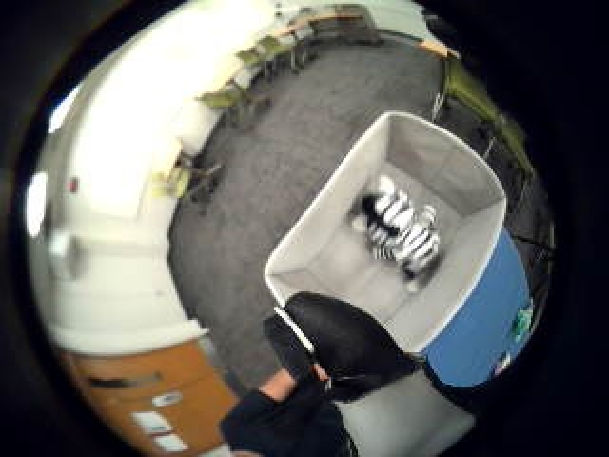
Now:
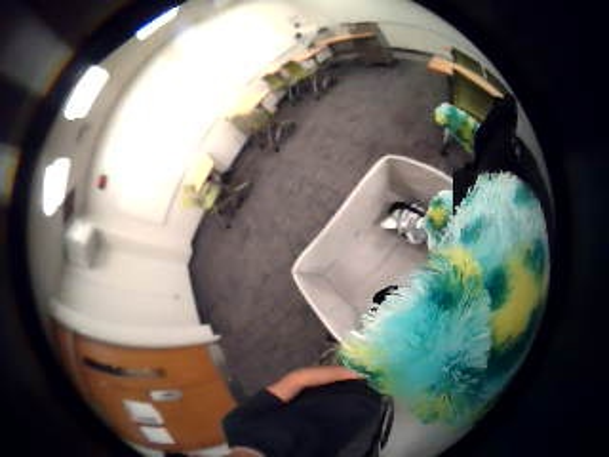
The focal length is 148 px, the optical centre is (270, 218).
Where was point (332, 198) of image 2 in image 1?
[311, 176]
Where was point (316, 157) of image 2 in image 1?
[292, 134]
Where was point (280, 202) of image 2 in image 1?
[255, 184]
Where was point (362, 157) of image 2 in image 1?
[344, 132]
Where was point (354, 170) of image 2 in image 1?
[336, 146]
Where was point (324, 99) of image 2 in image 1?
[302, 75]
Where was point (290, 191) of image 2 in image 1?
[265, 171]
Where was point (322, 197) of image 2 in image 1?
[301, 175]
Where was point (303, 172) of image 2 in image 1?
[278, 150]
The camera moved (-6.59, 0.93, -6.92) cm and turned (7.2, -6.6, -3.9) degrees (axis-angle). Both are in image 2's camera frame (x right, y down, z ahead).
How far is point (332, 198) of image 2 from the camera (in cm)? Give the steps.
Match in image 1: (311, 176)
Lens distortion: small
With the camera's turn undone = (311, 176) rotated by (-7.2, 6.6, 3.9) degrees = (331, 198)
Parallax in x = 331 - 332 = -1 px, too small to triangulate
Depth: about 115.1 cm
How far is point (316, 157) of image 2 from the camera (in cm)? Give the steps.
Match in image 1: (292, 134)
Lens distortion: too large to triangulate
Depth: about 137.9 cm
